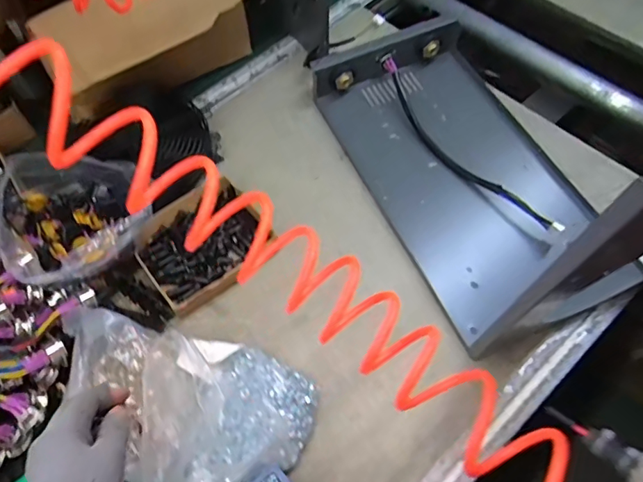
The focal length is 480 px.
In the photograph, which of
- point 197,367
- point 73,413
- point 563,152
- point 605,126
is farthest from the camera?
point 605,126

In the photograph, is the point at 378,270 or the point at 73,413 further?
the point at 378,270

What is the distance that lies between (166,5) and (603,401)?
1.429 m

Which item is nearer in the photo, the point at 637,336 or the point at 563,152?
the point at 563,152

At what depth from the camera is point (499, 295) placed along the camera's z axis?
0.650 meters

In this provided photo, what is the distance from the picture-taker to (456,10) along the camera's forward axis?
95.3 centimetres

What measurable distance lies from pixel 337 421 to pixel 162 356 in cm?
22.3

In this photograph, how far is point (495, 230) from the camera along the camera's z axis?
729mm

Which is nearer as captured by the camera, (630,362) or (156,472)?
(156,472)

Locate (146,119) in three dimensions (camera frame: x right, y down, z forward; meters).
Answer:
(-0.130, -0.090, 0.348)

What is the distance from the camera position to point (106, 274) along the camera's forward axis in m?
0.624

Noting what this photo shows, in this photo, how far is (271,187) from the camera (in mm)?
755

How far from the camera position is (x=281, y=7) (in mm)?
890

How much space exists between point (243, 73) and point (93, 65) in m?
0.285

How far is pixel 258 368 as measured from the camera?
58.1cm

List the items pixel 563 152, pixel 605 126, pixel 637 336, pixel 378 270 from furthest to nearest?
pixel 637 336
pixel 605 126
pixel 563 152
pixel 378 270

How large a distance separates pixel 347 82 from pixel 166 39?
29.2 centimetres

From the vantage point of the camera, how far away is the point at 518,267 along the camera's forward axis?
2.246ft

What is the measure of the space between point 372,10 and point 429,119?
27.8 centimetres

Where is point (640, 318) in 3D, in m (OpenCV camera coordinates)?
(0.714, 0.175, 1.154)

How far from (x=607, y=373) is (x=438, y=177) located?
91.0cm

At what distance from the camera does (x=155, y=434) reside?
18.92 inches

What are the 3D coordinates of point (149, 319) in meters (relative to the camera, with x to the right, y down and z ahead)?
(-0.230, 0.105, 0.629)
